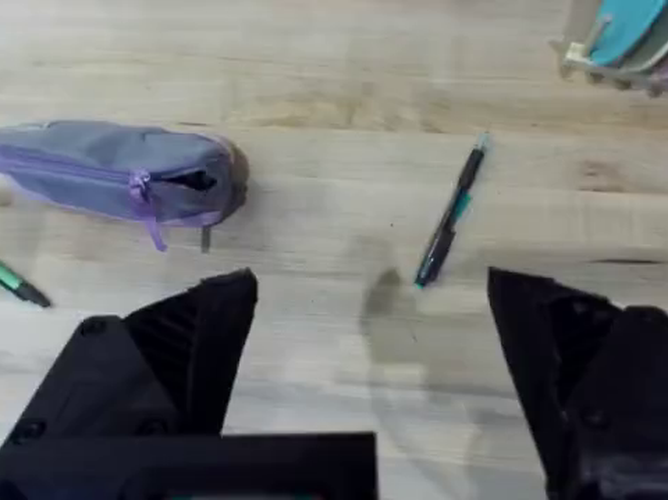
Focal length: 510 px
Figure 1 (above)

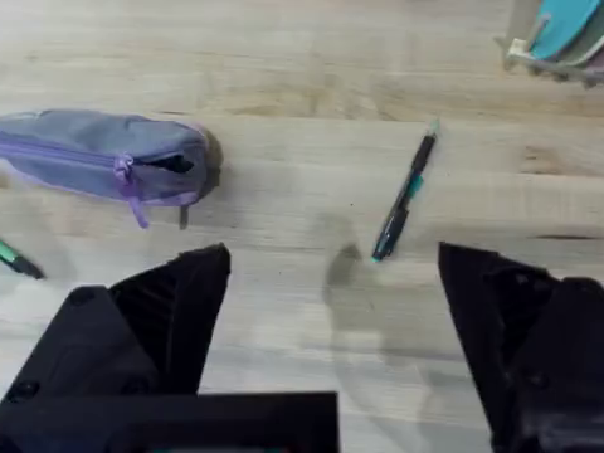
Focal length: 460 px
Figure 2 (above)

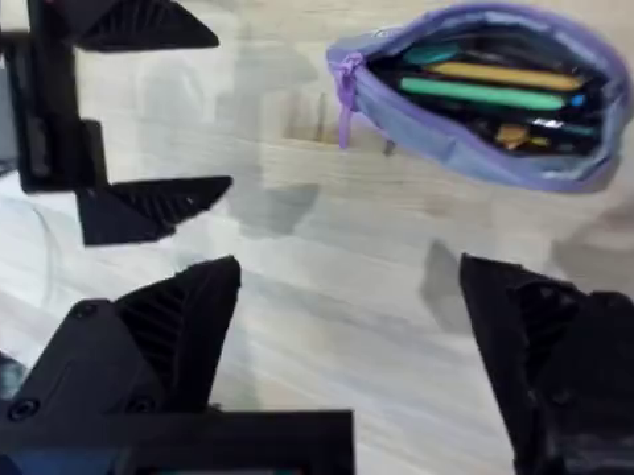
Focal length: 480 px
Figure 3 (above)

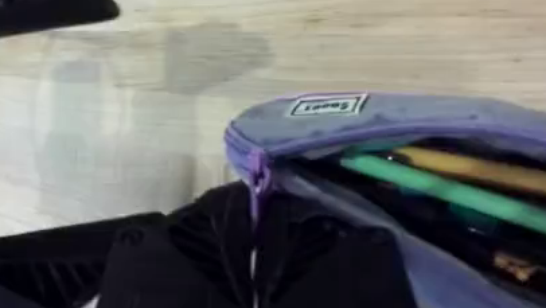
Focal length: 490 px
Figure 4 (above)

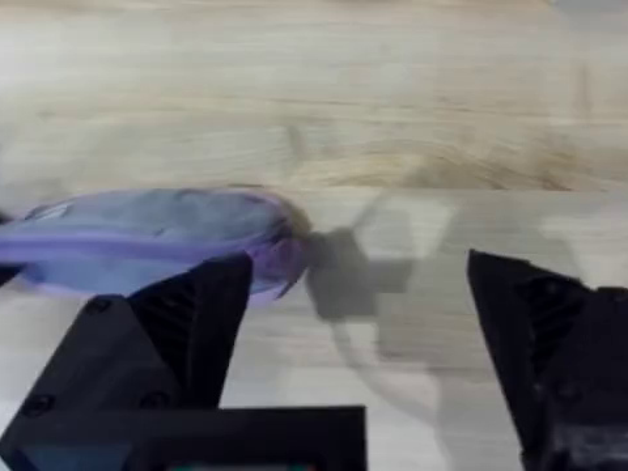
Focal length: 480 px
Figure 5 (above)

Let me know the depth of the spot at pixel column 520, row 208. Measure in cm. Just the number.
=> 32.9
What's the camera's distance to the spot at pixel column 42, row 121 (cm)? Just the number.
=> 40.6
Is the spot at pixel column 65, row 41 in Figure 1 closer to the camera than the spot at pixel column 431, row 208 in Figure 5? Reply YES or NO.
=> NO.
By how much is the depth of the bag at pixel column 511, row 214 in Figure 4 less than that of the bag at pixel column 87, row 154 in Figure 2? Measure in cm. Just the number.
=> 17.0
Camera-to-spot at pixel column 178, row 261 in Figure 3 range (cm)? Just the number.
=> 54.1
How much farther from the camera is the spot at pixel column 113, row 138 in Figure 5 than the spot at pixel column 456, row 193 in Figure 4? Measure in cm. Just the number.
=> 16.7
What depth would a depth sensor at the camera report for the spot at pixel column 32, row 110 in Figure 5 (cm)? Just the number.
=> 40.8
